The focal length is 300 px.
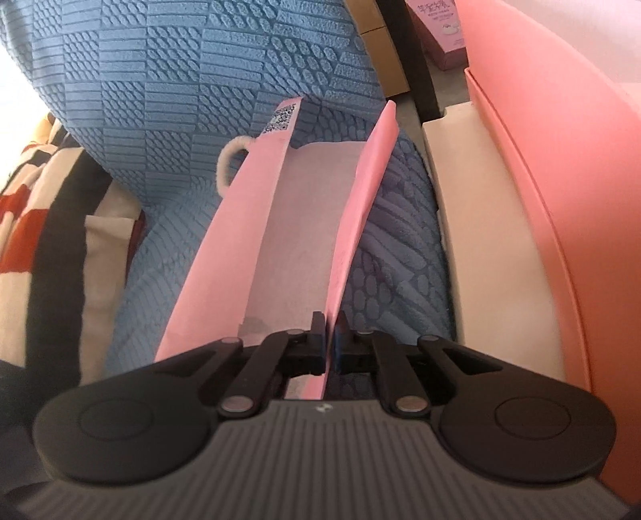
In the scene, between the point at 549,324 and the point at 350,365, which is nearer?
the point at 350,365

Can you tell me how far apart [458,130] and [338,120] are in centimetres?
10.9

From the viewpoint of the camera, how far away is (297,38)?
18.9cm

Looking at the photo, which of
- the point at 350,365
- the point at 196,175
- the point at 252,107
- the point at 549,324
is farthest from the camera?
the point at 196,175

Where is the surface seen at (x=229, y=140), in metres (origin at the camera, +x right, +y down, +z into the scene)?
(-0.096, -0.111, 0.277)

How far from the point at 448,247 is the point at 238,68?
0.734 ft

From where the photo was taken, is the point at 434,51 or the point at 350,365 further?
the point at 434,51

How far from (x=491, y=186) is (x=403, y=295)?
11.6 centimetres

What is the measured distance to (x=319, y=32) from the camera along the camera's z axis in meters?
0.184

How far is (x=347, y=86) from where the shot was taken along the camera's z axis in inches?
8.69

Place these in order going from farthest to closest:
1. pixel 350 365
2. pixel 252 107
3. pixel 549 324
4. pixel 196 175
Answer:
pixel 196 175
pixel 252 107
pixel 549 324
pixel 350 365

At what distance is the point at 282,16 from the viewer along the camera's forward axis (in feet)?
0.568

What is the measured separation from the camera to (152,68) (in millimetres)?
203

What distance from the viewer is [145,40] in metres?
0.179

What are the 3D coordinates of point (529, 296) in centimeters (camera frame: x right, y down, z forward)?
(13.3, 3.1, 15.7)

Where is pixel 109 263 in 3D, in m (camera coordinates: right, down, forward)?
(-0.281, 0.019, 0.313)

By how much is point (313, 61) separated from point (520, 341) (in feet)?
0.831

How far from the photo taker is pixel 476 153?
0.216 m

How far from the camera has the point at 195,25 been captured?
175mm

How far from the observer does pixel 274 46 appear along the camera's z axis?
195 millimetres

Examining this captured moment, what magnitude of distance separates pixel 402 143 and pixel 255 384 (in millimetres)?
214

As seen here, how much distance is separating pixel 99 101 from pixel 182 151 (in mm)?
121

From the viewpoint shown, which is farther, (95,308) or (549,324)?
(95,308)
